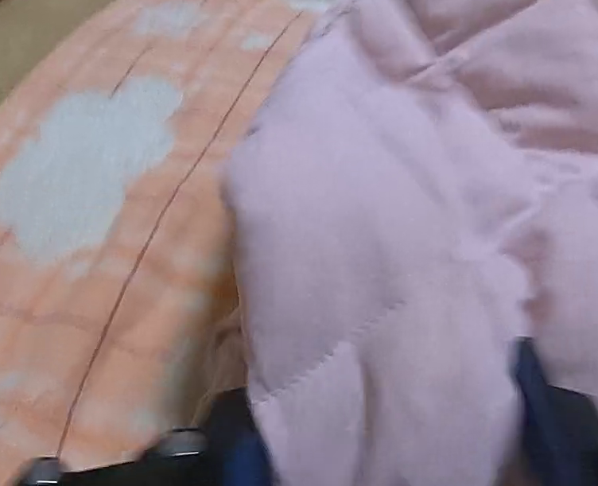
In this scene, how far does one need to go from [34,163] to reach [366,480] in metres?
0.23

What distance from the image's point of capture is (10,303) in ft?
0.59

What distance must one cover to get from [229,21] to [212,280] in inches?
9.48

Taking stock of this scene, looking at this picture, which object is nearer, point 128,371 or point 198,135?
point 128,371

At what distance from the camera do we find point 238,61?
1.053 ft

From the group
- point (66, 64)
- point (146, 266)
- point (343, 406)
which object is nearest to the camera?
point (343, 406)

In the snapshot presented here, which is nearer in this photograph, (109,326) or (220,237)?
(109,326)

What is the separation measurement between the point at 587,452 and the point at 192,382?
137 mm

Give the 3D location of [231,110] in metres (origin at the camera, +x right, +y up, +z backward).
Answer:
(-0.042, 0.078, -0.285)

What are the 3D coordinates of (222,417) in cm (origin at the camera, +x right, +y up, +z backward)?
(-1.6, -3.5, -9.4)

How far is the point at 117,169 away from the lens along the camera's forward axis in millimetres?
242

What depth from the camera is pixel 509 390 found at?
0.10 meters

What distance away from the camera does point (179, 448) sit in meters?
0.08

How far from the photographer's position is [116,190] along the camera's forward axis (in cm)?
23.3

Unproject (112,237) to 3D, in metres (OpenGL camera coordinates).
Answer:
(-0.085, 0.002, -0.212)

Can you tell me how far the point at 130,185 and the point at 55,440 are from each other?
13.0 cm

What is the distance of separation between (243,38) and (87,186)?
17.6 cm

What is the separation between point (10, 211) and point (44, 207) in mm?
19

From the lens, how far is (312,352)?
10.3 centimetres

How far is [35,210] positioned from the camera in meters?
0.22

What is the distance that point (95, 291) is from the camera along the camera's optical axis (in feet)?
0.63

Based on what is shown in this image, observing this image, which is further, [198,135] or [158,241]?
[198,135]

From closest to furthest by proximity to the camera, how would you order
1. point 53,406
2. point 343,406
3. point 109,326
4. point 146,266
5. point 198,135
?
point 343,406, point 53,406, point 109,326, point 146,266, point 198,135
